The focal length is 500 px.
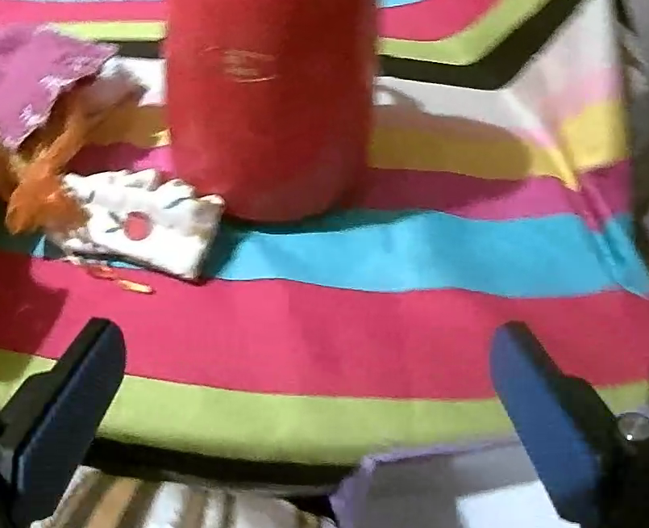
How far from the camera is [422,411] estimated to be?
0.241 m

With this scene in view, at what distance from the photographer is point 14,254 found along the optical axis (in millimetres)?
267

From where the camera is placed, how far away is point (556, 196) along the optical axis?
33.6 centimetres

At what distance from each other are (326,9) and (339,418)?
194 millimetres

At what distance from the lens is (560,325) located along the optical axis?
274 mm

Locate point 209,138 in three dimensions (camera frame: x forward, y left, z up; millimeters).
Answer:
(255, 62, 66)

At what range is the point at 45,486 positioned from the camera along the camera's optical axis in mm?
71

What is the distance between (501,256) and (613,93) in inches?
6.12

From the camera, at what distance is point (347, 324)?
0.875 feet

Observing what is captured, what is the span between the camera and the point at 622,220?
316mm

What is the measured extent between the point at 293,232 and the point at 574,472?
0.243 meters

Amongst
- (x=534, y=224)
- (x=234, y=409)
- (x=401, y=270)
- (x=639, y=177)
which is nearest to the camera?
(x=234, y=409)

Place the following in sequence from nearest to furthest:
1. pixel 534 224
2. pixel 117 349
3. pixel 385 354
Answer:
pixel 117 349 < pixel 385 354 < pixel 534 224

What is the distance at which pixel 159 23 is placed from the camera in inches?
18.37

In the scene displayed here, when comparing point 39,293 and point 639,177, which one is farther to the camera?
point 639,177

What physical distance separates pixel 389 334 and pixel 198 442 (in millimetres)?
114

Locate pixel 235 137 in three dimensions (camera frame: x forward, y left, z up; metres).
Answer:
(0.249, 0.046, 0.065)

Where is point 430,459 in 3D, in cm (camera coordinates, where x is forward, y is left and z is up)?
(21.7, -4.9, -9.3)

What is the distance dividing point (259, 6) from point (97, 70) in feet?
0.519

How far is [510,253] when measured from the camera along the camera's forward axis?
0.305m

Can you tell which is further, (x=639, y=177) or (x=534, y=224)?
(x=639, y=177)

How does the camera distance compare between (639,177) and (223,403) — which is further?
(639,177)
